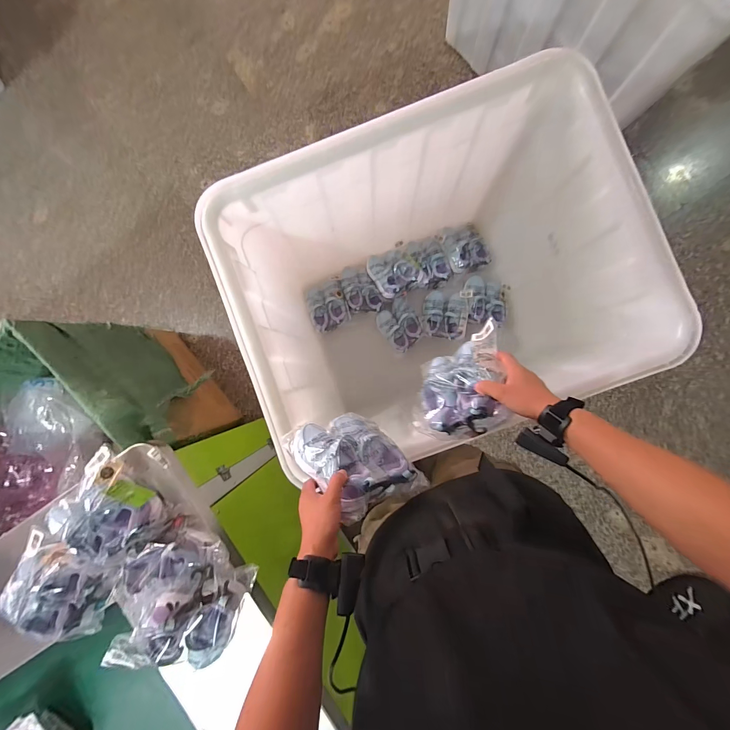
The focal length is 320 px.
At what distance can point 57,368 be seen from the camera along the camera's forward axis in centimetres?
78.1

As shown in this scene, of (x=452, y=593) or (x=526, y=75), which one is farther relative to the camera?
(x=526, y=75)

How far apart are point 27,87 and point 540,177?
2.31m

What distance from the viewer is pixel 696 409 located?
4.429ft

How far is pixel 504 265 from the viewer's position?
1210mm

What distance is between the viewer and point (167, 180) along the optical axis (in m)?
1.42

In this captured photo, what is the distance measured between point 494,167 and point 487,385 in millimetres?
858

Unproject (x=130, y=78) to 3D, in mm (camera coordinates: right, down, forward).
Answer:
(-1077, -1317, 1453)

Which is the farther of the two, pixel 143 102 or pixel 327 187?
pixel 143 102

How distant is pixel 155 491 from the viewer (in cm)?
63.4

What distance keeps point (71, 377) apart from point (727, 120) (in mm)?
2431

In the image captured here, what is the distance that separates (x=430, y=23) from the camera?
1370 millimetres

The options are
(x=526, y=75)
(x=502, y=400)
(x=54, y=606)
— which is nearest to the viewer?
(x=502, y=400)

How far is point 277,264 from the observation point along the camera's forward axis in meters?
1.02

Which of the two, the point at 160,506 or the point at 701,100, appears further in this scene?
the point at 701,100

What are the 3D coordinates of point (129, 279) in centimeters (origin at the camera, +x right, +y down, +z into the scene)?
(-105.9, -38.4, 142.2)

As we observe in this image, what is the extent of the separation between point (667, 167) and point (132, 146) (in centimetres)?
232.0

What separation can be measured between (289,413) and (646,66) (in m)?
1.35

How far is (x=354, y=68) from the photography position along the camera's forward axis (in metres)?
1.39

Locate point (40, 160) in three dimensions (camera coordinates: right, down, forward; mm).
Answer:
(-1500, -945, 1464)

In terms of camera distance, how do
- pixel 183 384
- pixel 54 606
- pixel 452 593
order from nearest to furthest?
1. pixel 452 593
2. pixel 54 606
3. pixel 183 384

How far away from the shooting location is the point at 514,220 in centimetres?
105.7

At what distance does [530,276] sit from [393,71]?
3.663ft
